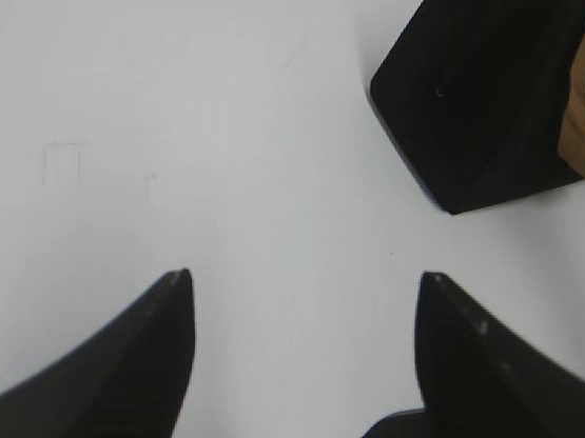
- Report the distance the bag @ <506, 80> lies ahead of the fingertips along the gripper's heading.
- 216mm
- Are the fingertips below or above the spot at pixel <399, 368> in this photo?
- Above
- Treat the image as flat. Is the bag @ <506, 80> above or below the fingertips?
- Above
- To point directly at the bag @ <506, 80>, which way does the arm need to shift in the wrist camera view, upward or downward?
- Up
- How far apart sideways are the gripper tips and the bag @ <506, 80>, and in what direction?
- Right 123mm
